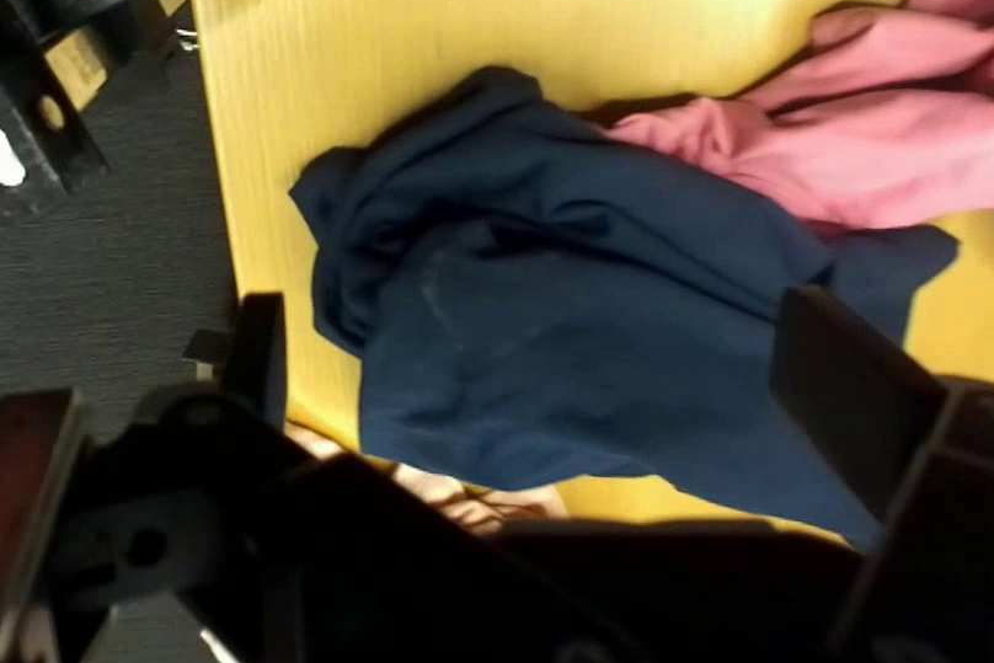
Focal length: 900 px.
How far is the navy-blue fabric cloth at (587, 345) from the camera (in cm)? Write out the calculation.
Physical size ≈ 13.7 cm
Opposite edges: (549, 481), (643, 150)
Size in the image = √((643 - 549)² + (481 - 150)²) = 344 px
Depth = focal length · physical size / size in the image = 900 · 13.7 / 344 = 35.8 cm
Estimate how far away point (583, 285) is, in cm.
33.7
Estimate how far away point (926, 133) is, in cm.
35.1
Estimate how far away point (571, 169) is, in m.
0.350
